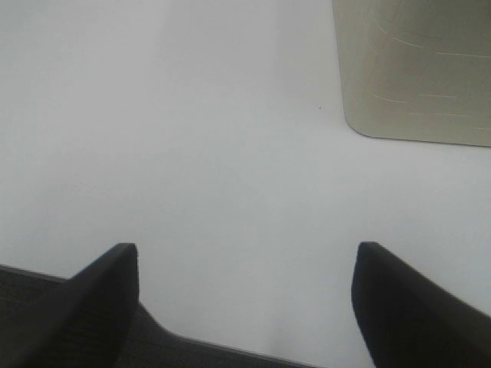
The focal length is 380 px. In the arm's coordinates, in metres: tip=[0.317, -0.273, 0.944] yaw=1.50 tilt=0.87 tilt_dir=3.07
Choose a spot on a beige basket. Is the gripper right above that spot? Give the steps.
Beige basket: at (414, 69)
Going straight down, the gripper lands at: (240, 340)
Offset right in the image ≈ 0.148 m
Offset up in the image ≈ 0.202 m
Image right, in the arm's axes = (cos(yaw), sin(yaw)) = (cos(1.50), sin(1.50)) = (0.071, 0.997)
Image up, in the arm's axes = (-sin(yaw), cos(yaw)) = (-0.997, 0.071)
Move = offset right × image right + offset up × image up = 0.148 × (0.071, 0.997) + 0.202 × (-0.997, 0.071) = (-0.191, 0.162) m
Goal = tip + move = (0.317, -0.273) + (-0.191, 0.162) = (0.126, -0.111) m
Distance to move = √((-0.191)² + 0.162²) = 0.250 m
Lined up (within 0.02 m)? 0.250 ≥ 0.02, so no
